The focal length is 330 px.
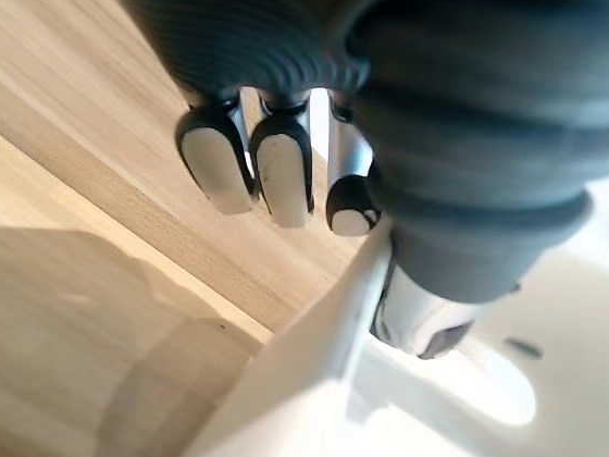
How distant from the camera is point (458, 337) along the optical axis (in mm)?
81

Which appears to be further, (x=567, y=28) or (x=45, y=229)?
(x=45, y=229)

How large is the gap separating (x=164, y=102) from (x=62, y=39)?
0.03 meters

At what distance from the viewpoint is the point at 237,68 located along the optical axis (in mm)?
69

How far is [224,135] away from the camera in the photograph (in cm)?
8.5

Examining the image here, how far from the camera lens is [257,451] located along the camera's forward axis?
59mm

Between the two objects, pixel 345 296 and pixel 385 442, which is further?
pixel 385 442

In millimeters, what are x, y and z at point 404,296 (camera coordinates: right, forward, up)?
(24, 78, -16)

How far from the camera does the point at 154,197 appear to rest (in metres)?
0.10

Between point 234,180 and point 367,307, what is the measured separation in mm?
52

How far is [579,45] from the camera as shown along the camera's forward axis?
3.8 centimetres

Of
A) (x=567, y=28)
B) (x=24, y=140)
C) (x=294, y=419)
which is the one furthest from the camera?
(x=24, y=140)

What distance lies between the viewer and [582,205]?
0.171ft

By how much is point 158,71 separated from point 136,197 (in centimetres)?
4.1

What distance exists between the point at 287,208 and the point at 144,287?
0.05 meters

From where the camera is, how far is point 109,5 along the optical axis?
0.332 ft

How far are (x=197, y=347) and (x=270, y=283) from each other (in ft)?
0.10

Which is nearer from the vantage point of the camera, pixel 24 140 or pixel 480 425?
pixel 24 140

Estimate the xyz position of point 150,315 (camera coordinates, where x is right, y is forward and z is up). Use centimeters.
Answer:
(-4.1, 8.7, -2.3)

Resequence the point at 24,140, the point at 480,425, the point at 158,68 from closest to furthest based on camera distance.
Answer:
1. the point at 24,140
2. the point at 158,68
3. the point at 480,425

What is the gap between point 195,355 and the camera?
8.9 centimetres

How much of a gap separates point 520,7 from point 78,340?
9.9 centimetres

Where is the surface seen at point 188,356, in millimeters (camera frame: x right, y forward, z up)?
(-32, 88, -35)
